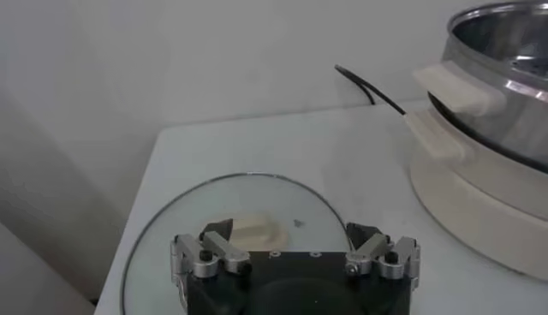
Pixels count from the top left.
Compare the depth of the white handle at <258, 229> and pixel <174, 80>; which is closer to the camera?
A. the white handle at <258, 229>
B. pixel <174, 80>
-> A
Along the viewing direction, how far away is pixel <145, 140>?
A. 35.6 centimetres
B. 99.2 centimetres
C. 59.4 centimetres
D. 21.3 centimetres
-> C
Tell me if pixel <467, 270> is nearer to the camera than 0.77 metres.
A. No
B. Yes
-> B
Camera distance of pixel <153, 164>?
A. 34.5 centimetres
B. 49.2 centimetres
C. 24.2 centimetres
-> B
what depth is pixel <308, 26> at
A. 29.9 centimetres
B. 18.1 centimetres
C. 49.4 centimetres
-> C
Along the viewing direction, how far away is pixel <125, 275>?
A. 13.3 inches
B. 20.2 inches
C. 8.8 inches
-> A
